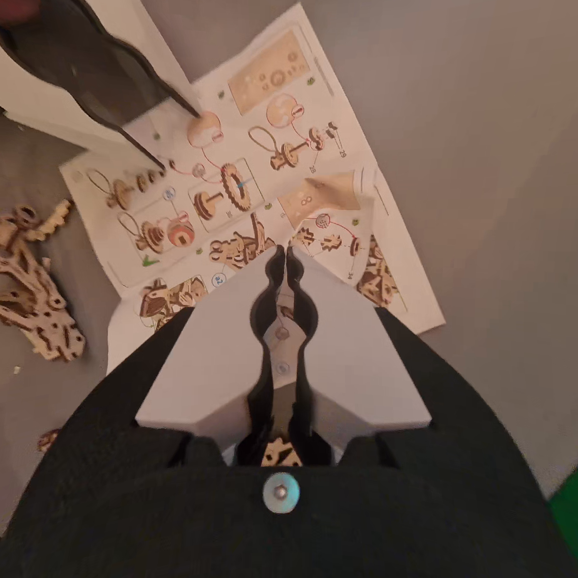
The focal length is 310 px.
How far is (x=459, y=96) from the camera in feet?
0.492

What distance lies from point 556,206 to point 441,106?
7.4cm

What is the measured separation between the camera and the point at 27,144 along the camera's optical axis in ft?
0.613

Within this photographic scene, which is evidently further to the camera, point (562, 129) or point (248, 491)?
point (562, 129)

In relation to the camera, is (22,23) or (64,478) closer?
(64,478)

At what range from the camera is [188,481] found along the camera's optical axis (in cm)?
5.2

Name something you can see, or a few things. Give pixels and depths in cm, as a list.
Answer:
- booklet page (327, 197): 16.1 cm

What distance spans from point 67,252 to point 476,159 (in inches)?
9.44

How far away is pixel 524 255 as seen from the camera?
15.6 centimetres

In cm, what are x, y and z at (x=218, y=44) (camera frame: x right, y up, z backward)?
(-3.8, 13.2, -16.2)

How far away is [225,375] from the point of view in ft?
0.242

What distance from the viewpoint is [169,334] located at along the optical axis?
0.277ft

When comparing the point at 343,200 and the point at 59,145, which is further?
the point at 59,145

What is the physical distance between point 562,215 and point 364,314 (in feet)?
0.430

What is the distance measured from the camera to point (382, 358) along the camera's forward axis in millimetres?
79

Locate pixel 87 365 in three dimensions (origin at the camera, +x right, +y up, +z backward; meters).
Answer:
(-0.132, -0.049, -0.203)

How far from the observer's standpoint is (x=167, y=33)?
0.542ft

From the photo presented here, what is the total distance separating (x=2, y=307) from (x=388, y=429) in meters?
0.199
